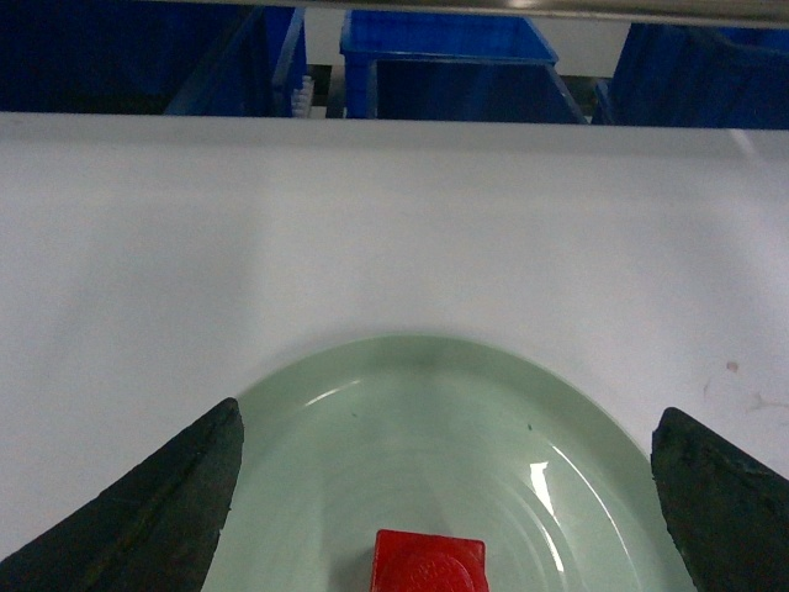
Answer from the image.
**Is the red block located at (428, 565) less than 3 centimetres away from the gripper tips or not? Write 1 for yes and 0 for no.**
0

